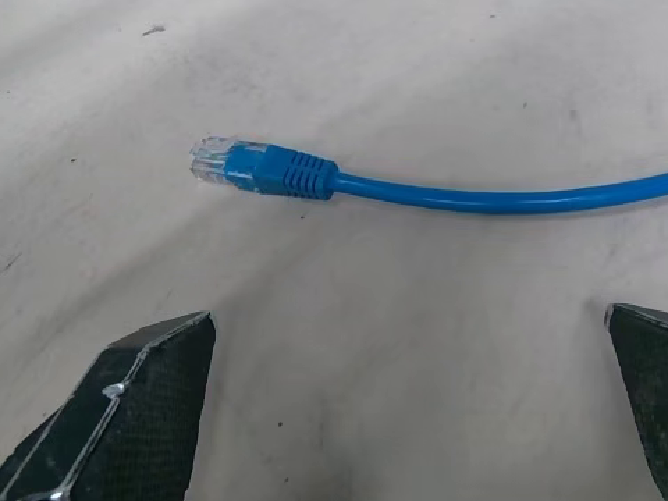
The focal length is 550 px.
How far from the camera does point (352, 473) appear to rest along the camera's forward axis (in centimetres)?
9.4

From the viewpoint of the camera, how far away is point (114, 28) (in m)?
0.216

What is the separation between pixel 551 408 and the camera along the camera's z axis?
0.095 m

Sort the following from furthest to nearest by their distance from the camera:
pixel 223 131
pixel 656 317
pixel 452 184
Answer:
pixel 223 131, pixel 452 184, pixel 656 317

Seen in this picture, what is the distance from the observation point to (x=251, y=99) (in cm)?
16.8

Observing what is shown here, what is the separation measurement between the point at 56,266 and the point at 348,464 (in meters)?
0.089

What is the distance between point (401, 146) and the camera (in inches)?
5.52

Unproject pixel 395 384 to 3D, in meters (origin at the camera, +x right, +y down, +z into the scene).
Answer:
(0.012, 0.025, 0.103)

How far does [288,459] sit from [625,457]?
0.057m

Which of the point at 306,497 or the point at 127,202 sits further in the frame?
the point at 127,202

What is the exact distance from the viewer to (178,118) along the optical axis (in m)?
0.168

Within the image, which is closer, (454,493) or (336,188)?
(454,493)

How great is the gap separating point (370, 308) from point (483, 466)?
38mm

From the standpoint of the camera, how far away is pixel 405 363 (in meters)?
0.105

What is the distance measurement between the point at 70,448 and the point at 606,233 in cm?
10.5

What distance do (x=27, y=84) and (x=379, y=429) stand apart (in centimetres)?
18.0

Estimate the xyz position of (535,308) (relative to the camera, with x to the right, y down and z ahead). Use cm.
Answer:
(3.9, 1.1, 10.5)

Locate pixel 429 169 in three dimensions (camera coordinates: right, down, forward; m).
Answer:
(0.023, -0.020, 0.134)

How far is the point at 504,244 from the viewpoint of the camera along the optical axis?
0.116m

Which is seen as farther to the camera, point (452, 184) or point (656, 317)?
point (452, 184)

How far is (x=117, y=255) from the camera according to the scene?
0.446 feet

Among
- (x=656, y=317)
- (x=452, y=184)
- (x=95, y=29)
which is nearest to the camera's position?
(x=656, y=317)
